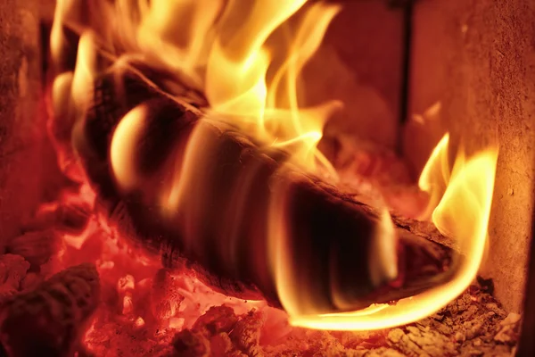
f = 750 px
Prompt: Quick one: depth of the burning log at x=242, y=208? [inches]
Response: 17.5

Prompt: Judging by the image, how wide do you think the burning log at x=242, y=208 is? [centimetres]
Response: 8.9

